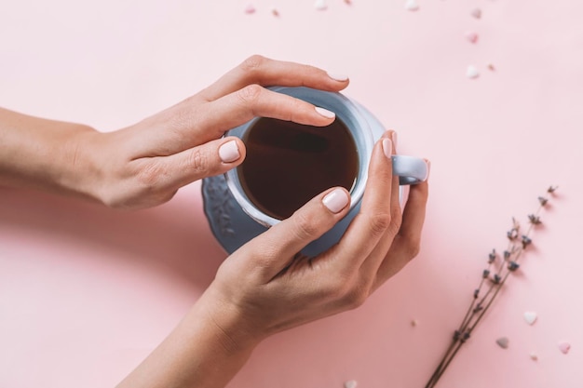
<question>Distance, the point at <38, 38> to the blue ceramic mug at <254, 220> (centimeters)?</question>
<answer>Around 22.1 centimeters.</answer>
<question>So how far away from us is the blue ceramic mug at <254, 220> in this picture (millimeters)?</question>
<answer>Around 496 millimeters.</answer>
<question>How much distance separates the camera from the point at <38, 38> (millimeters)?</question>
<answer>Around 591 millimeters.</answer>
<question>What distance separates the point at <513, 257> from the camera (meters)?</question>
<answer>Around 0.552 meters.</answer>
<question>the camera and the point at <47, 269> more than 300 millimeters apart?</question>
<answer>Yes.</answer>
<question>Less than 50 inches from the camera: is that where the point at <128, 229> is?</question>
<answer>Yes.</answer>
